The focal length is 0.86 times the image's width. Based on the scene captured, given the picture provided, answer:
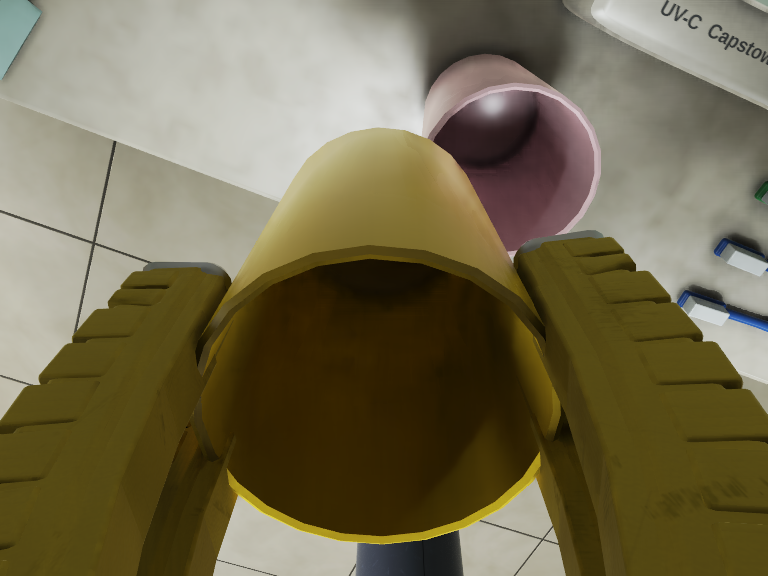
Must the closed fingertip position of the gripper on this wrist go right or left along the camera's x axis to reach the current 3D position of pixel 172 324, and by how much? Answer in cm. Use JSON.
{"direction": "left", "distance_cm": 3.7}

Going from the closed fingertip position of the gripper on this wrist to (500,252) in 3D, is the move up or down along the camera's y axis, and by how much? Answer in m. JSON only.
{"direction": "up", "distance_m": 0.020}

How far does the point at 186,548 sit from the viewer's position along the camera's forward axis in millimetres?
113

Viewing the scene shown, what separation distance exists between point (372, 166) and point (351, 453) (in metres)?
0.069

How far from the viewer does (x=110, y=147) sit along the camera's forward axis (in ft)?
3.875

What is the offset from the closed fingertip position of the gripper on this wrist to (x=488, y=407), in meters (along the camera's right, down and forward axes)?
(0.026, 0.015, 0.010)

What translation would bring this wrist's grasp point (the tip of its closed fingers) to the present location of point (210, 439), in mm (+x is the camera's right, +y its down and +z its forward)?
(-33, 17, -17)

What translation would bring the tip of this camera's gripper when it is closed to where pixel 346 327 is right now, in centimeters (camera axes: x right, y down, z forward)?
(-1.0, -0.1, 5.6)

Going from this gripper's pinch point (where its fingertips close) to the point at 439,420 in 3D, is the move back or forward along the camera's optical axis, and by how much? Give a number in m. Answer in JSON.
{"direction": "forward", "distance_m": 0.020}

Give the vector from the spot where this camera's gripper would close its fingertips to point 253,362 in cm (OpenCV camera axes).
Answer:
(-3.0, 0.5, 1.1)

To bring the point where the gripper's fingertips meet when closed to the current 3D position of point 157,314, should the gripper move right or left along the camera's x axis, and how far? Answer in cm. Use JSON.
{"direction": "left", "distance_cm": 4.0}

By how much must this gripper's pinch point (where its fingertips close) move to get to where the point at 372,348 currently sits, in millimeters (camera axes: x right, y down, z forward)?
(-2, 5, 50)

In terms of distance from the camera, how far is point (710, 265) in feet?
1.264

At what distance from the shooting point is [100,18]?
32.3 cm

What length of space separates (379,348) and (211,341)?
8.5 centimetres

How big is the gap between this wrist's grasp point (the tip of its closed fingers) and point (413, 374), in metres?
0.041

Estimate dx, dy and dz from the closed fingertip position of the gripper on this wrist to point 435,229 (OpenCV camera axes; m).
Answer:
(0.011, -0.024, -0.026)

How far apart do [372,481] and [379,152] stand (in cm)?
8.0

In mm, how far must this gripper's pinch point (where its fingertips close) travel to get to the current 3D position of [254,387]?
32

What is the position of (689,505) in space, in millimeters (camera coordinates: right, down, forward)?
(34, 24, 74)
